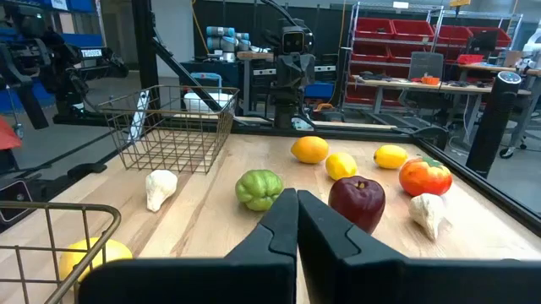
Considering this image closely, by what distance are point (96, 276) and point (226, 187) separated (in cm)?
45.1

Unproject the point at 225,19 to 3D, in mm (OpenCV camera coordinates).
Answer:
(-639, -1795, 3631)

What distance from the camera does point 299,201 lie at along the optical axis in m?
0.092

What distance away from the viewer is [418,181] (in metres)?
0.456

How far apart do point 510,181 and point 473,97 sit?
4.091 ft

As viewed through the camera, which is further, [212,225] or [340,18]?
[340,18]

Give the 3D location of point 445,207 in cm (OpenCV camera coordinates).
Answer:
(29.0, 9.1, 45.6)

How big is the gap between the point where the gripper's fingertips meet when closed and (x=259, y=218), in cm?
30.2

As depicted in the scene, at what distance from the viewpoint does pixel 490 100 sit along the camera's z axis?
174.0 centimetres

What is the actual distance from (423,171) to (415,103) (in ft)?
11.327

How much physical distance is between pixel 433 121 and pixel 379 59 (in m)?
1.094

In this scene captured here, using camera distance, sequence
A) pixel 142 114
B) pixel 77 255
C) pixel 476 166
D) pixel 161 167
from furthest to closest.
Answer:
pixel 476 166 → pixel 142 114 → pixel 161 167 → pixel 77 255

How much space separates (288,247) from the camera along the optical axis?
63 mm

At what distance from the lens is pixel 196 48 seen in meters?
3.902

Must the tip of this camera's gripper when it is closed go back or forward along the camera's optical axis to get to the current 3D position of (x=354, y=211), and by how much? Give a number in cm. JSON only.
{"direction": "forward", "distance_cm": 21.5}

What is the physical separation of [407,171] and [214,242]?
0.345m

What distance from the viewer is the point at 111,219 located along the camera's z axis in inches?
14.83

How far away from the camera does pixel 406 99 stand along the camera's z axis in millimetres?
3465

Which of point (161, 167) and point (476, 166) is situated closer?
point (161, 167)

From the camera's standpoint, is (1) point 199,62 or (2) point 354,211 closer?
(2) point 354,211

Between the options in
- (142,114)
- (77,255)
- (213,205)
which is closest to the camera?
(77,255)

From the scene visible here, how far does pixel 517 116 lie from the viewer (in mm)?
3139

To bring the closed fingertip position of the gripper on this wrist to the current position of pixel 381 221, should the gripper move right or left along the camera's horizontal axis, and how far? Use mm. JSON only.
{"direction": "right", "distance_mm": 152}

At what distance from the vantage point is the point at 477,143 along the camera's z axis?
6.088ft

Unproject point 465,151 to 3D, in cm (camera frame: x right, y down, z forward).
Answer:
(231.1, -2.1, 325.9)

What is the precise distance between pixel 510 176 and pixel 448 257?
10.612 ft

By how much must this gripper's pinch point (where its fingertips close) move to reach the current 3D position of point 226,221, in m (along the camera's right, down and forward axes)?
(-0.076, 0.078, 0.277)
